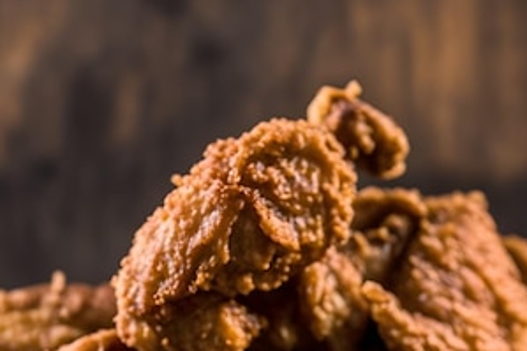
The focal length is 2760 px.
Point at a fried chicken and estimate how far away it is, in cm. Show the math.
Pixel: (245, 230)
Edges: (126, 343), (369, 106)
Apparent span = sqrt((369 - 126)^2 + (343 - 106)^2) = 339 px
Physical span: about 9.1 cm
Distance = focal length * physical span / apparent span = 2760 * 9.1 / 339 = 74.1 cm
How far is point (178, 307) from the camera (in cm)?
74.6
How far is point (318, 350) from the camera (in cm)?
77.8
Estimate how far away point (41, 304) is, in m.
0.853
